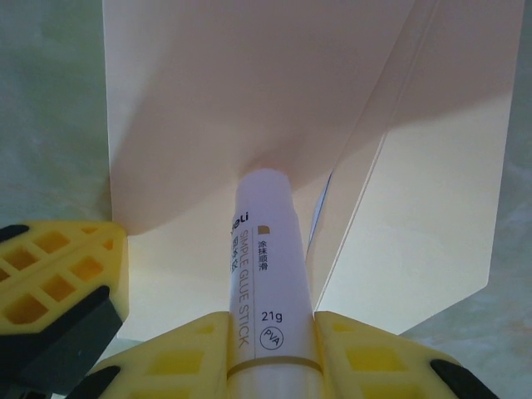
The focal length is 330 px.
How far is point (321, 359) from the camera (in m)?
0.08
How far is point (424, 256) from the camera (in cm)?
16.2
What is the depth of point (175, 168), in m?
0.14
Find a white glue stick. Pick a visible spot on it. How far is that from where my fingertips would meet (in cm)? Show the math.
Where the fingertips would meet: at (274, 326), depth ≈ 9.3 cm
White glue stick: at (274, 363), depth ≈ 7.2 cm
Ahead = object depth − fingertip depth = 7.2 − 9.3 = -2.1 cm
Right of the fingertips ≈ 0.0 cm
Down from the fingertips ≈ 0.0 cm
Distance = √(ahead² + right² + down²) = √((-2.1)² + 0.0² + 0.0²) = 2.1 cm
